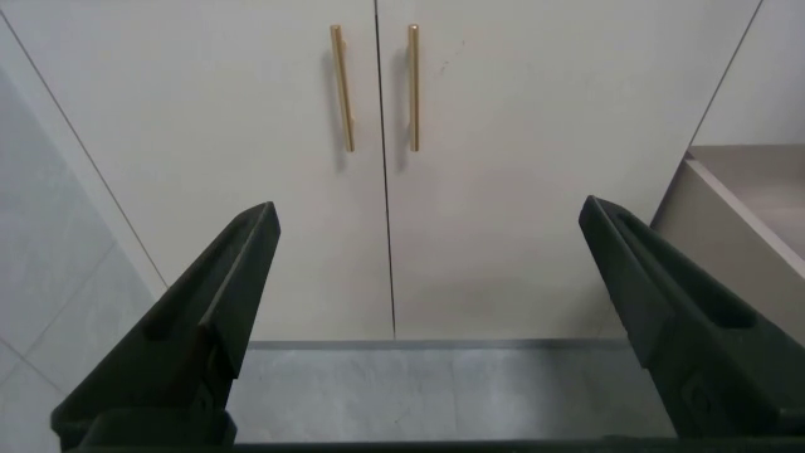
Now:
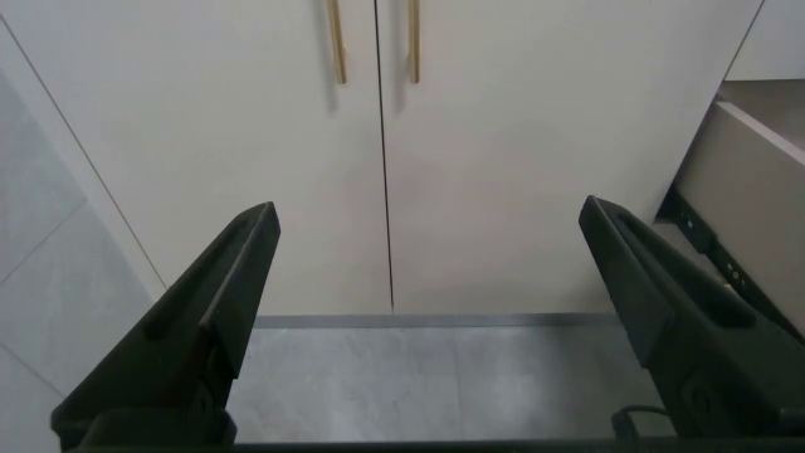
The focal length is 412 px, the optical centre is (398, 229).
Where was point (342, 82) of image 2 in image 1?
[350, 148]
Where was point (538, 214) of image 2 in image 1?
[528, 254]
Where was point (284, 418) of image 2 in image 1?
[294, 436]
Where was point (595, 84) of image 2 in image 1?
[577, 147]
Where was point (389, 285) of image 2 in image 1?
[391, 314]
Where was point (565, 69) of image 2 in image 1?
[549, 135]
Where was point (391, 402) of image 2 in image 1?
[393, 421]
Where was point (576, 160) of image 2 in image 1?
[562, 208]
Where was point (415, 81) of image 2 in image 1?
[415, 149]
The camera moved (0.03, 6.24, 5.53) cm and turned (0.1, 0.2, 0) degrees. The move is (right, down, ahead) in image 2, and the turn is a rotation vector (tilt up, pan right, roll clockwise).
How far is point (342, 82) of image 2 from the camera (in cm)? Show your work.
In image 1: (350, 148)
Lens distortion: small
Without the rotation = (350, 148) rotated by (-0.1, -0.2, 0) degrees = (349, 149)
Shift in y = 149 - 82 = 67 px
Pixels from centre = 149 - 229 = -80 px
Depth = (focal length × move down - pixels from centre × move ahead) / shift = (412 × 6.24 - (-80) × 5.53) / 67 = (2570.88 - (-442.4)) / 67 = 3013.28 / 67 = 45.0 cm
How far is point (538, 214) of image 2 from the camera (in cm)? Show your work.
In image 1: (528, 254)
Lens distortion: small
Without the rotation = (528, 254) rotated by (-0.1, -0.2, 0) degrees = (526, 255)
Shift in y = 255 - 214 = 41 px
Pixels from centre = 255 - 229 = 26 px
Depth = (focal length × move down - pixels from centre × move ahead) / shift = (412 × 6.24 - 26 × 5.53) / 41 = (2570.88 - 143.78) / 41 = 2427.1 / 41 = 59.2 cm
